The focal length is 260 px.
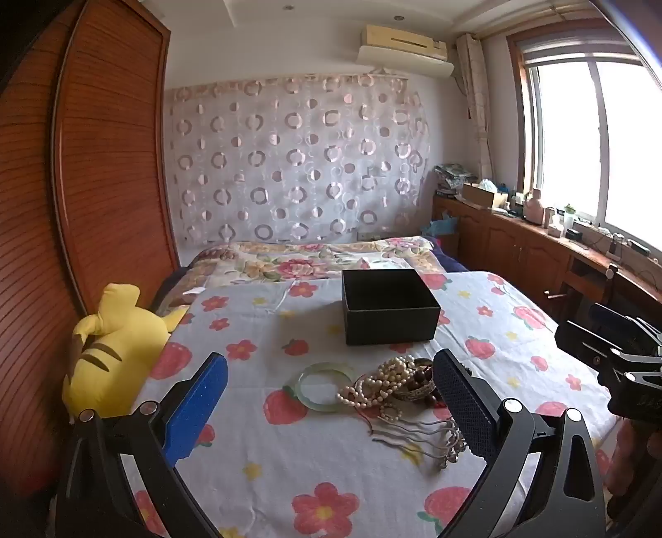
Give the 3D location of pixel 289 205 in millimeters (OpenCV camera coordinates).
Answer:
(-340, -633, 2033)

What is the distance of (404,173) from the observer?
201.7 cm

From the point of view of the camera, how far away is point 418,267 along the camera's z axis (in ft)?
3.945

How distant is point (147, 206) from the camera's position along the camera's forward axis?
2.894 ft

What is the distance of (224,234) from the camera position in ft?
6.699

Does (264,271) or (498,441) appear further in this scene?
(264,271)

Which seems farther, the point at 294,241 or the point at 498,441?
the point at 294,241

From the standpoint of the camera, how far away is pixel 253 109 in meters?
1.627

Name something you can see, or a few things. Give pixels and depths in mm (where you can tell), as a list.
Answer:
- wardrobe (104,166)
- black box (389,306)
- yellow plush (112,352)
- pearls (383,381): 258 mm
- bed (257,468): 176 mm
- green bangle (325,387)

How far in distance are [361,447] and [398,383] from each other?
7.8cm

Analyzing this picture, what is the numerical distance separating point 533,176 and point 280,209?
213.6cm

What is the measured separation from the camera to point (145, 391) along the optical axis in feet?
0.774

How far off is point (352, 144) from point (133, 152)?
64.69 inches

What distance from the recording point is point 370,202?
2111mm

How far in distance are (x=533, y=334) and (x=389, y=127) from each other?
206.4 centimetres

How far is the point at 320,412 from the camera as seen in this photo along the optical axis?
0.237 metres

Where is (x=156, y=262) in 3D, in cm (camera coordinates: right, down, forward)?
(-80.4, -8.8, 97.5)

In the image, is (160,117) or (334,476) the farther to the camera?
(160,117)
